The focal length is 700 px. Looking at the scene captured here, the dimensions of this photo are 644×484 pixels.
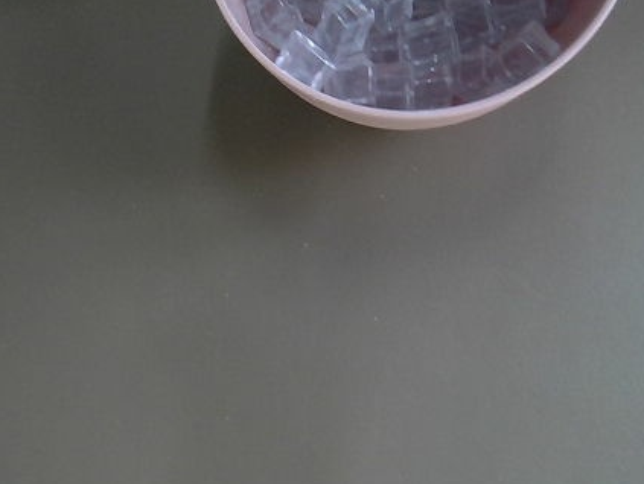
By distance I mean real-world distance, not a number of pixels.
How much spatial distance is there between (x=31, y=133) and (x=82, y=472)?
202mm

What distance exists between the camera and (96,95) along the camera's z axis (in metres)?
0.420

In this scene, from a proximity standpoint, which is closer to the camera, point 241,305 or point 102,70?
point 241,305

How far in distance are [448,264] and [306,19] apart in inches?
5.90

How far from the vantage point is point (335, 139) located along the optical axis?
0.407 m

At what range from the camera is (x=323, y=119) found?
41.0 cm

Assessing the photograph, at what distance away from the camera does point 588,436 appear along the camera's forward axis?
1.229 ft

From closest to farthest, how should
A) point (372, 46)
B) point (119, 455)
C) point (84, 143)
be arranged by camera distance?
point (372, 46) → point (119, 455) → point (84, 143)

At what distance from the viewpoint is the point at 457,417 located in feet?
1.246

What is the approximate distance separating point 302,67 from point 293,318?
13.6 cm

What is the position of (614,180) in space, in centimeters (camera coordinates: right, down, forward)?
(16.0, -3.3, 39.5)

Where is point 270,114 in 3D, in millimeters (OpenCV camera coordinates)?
(-30, -73, 412)

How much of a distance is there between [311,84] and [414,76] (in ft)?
0.167

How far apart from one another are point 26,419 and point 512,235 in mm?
294

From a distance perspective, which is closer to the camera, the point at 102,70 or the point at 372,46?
the point at 372,46

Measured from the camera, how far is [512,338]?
0.385 metres

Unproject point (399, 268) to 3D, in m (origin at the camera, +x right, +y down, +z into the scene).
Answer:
(0.043, 0.015, 0.394)

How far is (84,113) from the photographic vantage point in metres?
0.419

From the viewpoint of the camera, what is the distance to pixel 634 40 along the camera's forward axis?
0.407 meters

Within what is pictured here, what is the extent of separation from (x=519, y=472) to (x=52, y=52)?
36.2 cm

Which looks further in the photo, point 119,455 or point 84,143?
point 84,143

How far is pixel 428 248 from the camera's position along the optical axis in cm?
39.5

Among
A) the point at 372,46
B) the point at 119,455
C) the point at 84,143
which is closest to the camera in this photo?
the point at 372,46
